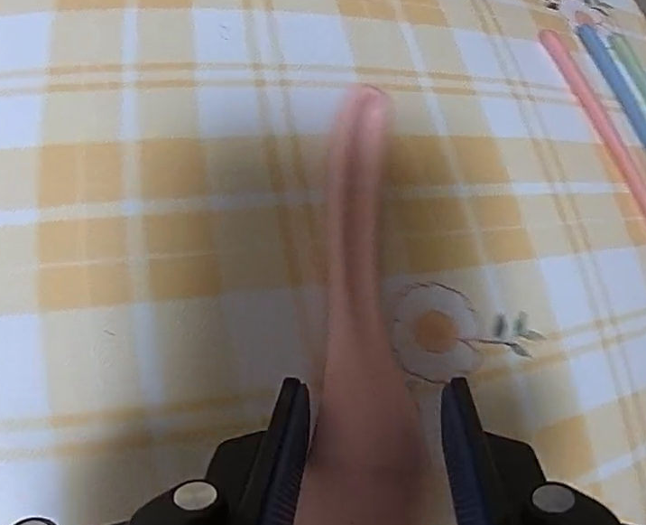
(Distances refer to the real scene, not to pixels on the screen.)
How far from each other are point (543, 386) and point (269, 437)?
10.1cm

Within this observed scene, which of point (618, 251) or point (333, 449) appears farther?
point (618, 251)

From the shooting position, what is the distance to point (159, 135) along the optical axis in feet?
0.505

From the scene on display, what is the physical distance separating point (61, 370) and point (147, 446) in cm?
2.8

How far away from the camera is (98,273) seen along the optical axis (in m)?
0.135

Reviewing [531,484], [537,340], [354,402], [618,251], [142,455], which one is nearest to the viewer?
[531,484]

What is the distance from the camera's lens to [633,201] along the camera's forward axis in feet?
0.687

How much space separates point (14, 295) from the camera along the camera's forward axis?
126mm

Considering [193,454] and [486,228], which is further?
[486,228]

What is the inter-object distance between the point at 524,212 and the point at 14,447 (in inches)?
6.83

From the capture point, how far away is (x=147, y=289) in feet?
0.451

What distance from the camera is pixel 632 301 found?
0.188 meters

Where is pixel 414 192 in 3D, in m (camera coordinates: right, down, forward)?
(0.029, -0.022, 0.174)

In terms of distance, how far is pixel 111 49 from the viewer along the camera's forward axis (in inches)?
6.29

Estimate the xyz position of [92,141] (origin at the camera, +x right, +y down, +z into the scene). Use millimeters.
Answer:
(-67, -34, 147)

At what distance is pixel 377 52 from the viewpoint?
0.193 metres

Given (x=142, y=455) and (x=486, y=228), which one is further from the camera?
(x=486, y=228)

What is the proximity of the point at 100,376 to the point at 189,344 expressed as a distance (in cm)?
2.4

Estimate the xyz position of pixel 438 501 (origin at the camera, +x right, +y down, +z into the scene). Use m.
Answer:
(0.030, 0.065, 0.139)

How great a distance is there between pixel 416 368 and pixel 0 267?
116 millimetres

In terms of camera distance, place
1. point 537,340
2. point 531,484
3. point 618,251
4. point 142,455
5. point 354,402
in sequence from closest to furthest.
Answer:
1. point 531,484
2. point 142,455
3. point 354,402
4. point 537,340
5. point 618,251

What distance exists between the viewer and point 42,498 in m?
0.110
